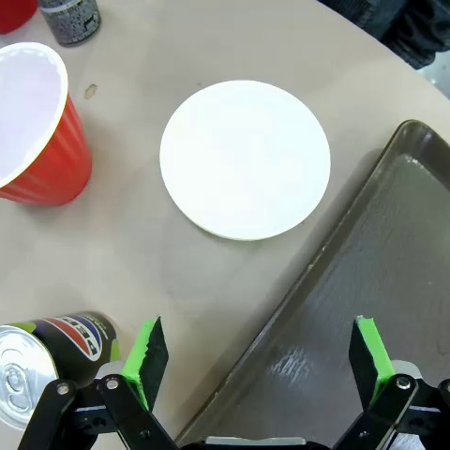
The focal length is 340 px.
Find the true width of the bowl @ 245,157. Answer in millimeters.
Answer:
112
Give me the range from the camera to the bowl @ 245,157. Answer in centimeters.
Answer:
21.7
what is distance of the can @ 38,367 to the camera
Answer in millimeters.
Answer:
120
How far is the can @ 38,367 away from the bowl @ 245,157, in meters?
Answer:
0.170
